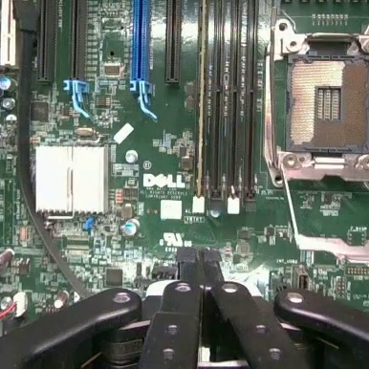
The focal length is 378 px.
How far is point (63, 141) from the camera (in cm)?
24.5
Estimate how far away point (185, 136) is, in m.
0.239
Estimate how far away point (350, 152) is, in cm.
22.9
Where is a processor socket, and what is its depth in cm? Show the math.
Pixel: (331, 106)
Opposite edges: (328, 152), (330, 58)
Size in the image = √((330 - 328)² + (152 - 58)²) = 94 px
Actual size ≈ 5.8 cm
Distance = focal length · actual size / size in the image = 378 · 5.8 / 94 = 23.3 cm
